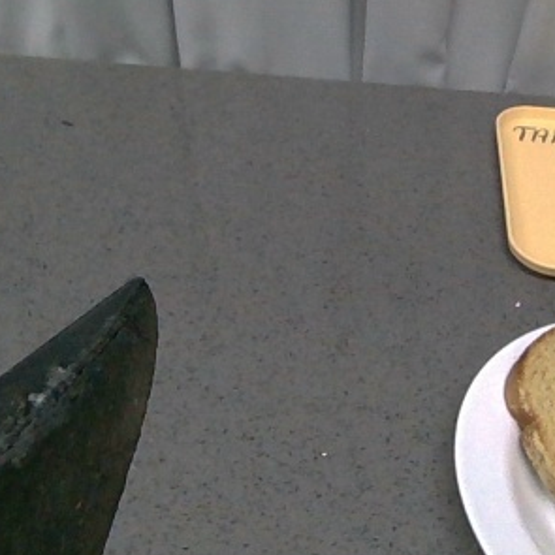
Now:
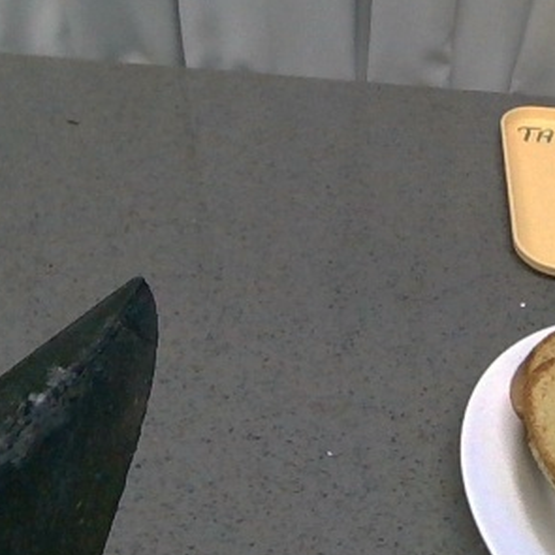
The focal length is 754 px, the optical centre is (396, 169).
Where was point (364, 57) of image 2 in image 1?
[359, 57]
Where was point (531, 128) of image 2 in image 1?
[526, 128]
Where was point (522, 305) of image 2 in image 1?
[516, 305]
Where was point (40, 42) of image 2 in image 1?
[34, 43]
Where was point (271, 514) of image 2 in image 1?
[266, 515]
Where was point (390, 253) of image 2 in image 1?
[385, 253]
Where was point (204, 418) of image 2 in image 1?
[198, 419]
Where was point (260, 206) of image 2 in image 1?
[255, 206]
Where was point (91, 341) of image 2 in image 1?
on the gripper
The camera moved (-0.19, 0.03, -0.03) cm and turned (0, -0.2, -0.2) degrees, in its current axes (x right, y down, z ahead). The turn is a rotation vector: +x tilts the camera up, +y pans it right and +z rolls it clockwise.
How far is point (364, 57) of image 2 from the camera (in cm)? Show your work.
In image 1: (359, 57)
Lens distortion: small
Without the rotation = (359, 57) rotated by (0, 0.2, 0.2) degrees = (362, 57)
Disparity in x = 362 - 364 = -2 px, too small to triangulate
Estimated depth ~ 75.0 cm
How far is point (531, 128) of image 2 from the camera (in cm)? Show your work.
In image 1: (526, 128)
Lens distortion: small
Without the rotation = (526, 128) rotated by (0, 0.2, 0.2) degrees = (529, 128)
Disparity in x = 529 - 531 = -2 px, too small to triangulate
Estimated depth ~ 70.3 cm
